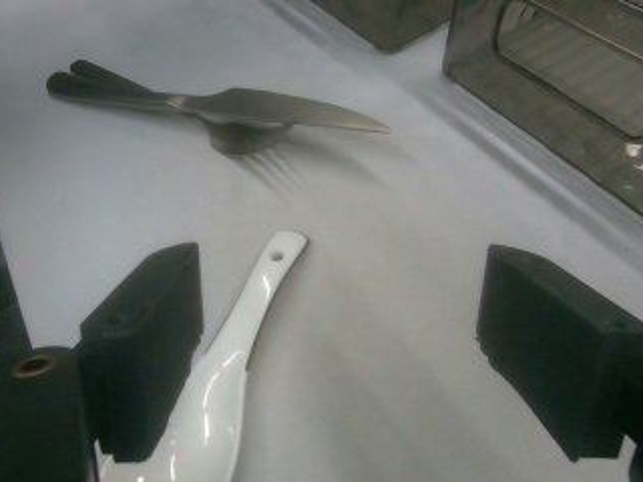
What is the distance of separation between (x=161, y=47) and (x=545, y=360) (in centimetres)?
30.7

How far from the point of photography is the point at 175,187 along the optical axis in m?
0.228

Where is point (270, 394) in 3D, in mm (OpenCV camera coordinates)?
(-20, 60, 169)

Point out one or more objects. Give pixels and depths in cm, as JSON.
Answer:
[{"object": "fork", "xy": [252, 141], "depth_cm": 24.1}, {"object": "bin", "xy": [581, 69], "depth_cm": 24.9}, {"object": "white ceramic spoon", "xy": [246, 332], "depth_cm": 16.9}, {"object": "knife", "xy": [278, 105], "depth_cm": 22.6}]

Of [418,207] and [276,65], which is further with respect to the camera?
[276,65]

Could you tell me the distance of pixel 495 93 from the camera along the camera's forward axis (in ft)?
0.762

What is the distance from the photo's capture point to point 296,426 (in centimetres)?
16.2

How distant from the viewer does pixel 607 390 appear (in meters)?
0.069

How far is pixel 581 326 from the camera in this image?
7.1cm

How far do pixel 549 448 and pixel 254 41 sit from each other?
279mm

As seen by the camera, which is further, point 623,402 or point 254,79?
point 254,79

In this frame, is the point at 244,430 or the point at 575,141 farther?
the point at 575,141

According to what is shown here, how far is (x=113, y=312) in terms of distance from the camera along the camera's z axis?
2.71 inches

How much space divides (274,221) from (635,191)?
6.32 inches

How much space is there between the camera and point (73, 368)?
0.200 feet

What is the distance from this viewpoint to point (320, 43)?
0.940 ft

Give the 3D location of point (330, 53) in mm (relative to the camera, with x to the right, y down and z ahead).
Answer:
(6, -120, 280)

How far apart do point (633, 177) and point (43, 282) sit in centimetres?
27.1
